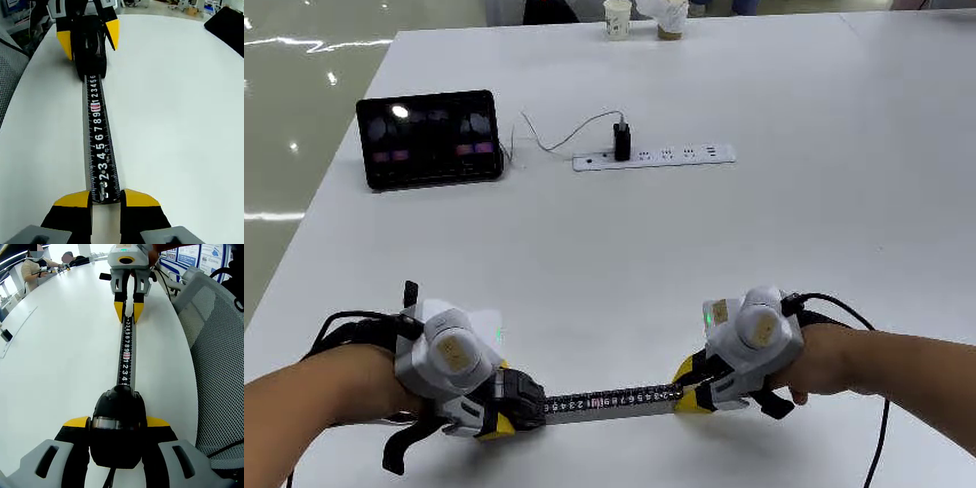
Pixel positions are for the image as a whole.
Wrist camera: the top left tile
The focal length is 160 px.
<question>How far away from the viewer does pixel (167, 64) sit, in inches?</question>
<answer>10.0 in.</answer>
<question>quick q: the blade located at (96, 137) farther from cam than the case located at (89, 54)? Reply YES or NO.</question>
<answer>NO.</answer>
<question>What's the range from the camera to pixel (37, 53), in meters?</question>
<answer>0.279 m.</answer>
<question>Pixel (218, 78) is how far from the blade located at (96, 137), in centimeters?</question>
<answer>24.4 cm.</answer>
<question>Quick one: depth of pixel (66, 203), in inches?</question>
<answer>3.1 in.</answer>
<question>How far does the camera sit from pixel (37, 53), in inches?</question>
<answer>11.1 in.</answer>
